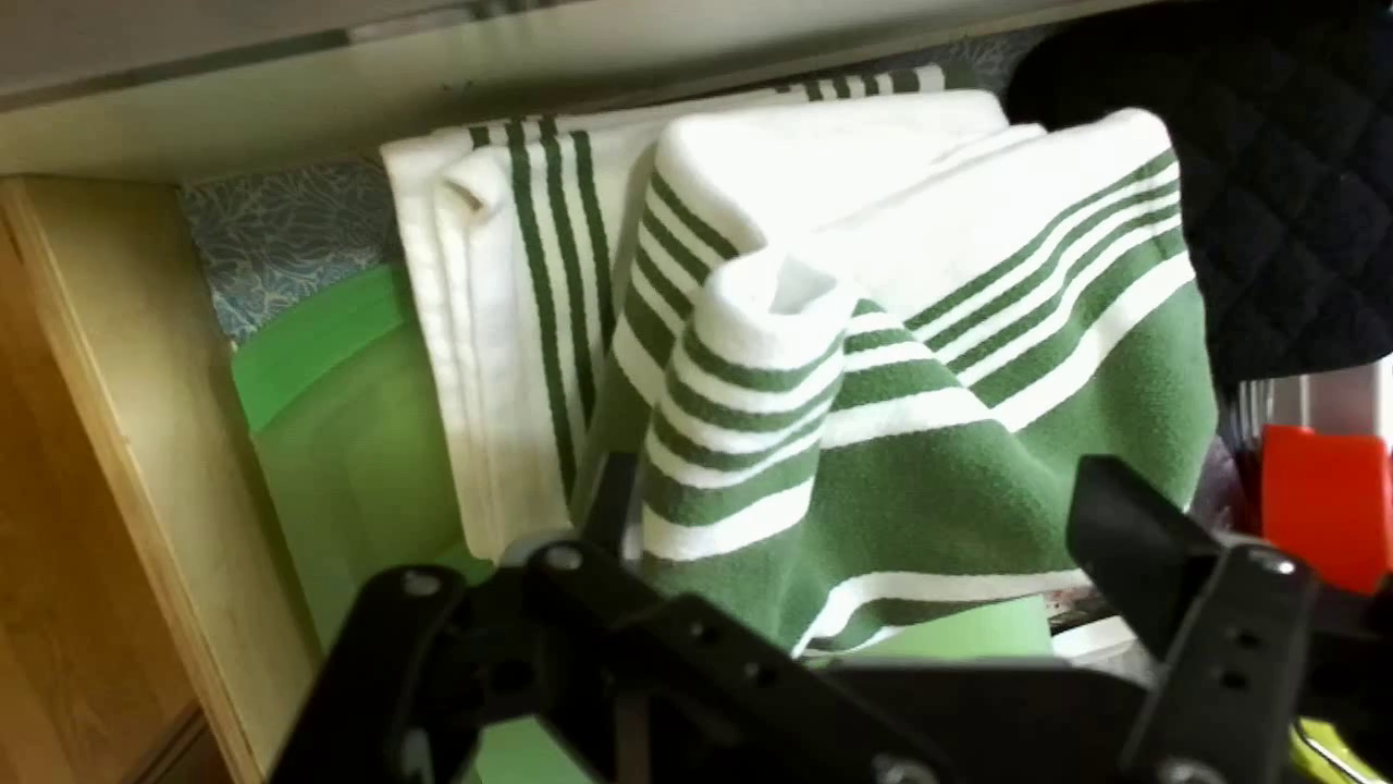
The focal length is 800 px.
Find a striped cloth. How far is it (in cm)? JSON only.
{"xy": [877, 366], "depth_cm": 26.2}
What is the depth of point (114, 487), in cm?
27.3
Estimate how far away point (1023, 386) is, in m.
0.30
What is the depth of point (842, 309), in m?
0.21
